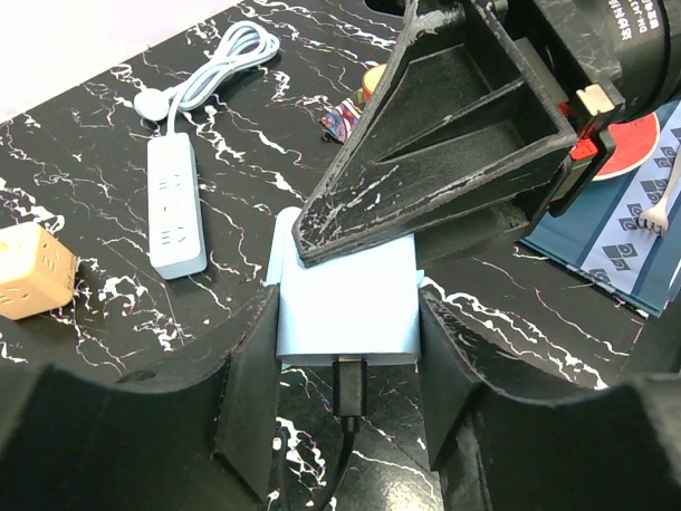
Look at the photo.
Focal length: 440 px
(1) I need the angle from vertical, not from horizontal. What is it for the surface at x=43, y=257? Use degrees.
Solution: 5
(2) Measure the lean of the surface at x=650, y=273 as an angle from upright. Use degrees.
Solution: 83
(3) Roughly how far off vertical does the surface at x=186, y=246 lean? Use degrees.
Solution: 89
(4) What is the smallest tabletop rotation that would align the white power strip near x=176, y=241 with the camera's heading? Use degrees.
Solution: 11
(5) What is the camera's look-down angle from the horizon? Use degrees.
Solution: 56
